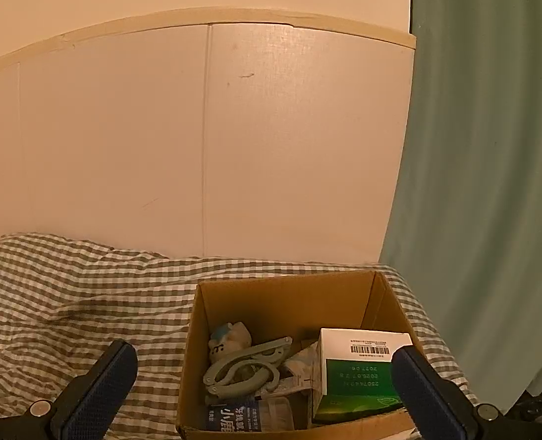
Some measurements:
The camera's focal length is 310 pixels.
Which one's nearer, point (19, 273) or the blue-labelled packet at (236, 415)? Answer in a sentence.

The blue-labelled packet at (236, 415) is closer.

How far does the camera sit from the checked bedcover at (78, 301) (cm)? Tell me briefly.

Estimated at 42.1 cm.

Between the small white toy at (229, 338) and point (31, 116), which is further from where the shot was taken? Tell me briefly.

Farther: point (31, 116)

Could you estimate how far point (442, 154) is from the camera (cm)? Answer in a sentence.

It's roughly 51.2 cm from the lens.

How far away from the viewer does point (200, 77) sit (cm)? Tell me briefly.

Roughly 42.6 cm.

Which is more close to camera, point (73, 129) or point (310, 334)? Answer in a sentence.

That's point (310, 334).

